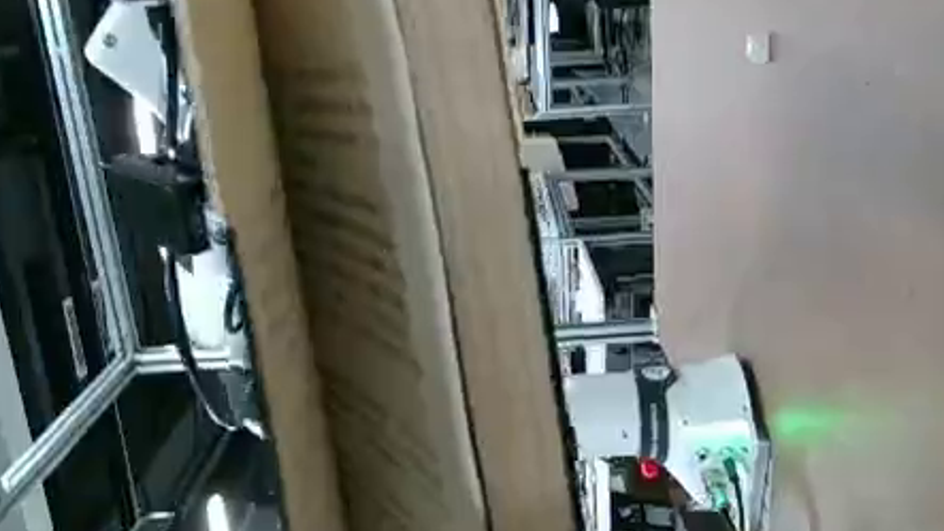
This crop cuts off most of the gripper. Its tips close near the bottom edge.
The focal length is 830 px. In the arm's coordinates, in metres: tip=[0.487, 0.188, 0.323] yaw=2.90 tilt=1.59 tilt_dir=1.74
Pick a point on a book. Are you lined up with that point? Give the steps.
Book: pixel (337, 20)
Going straight down, the gripper lands at: (439, 514)
Offset right in the picture ≈ -0.085 m
Offset up in the picture ≈ -0.036 m (measured in the arm's xy plane; from this camera angle, the point appears above the landing spot)
Picture right, in the arm's axes = (cos(yaw), sin(yaw)) = (cos(2.90), sin(2.90)) = (-0.971, 0.239)
Picture up, in the arm's axes = (-sin(yaw), cos(yaw)) = (-0.239, -0.971)
Move = offset right * picture right + offset up * picture up = -0.085 * (-0.971, 0.239) + (-0.036) * (-0.239, -0.971) = (0.091, 0.015) m
New position = tip + move = (0.487, 0.188) + (0.091, 0.015) = (0.578, 0.203) m
Distance to move = sqrt(0.091^2 + 0.015^2) = 0.092 m
Lined up (within 0.02 m)? 0.092 >= 0.02, so no
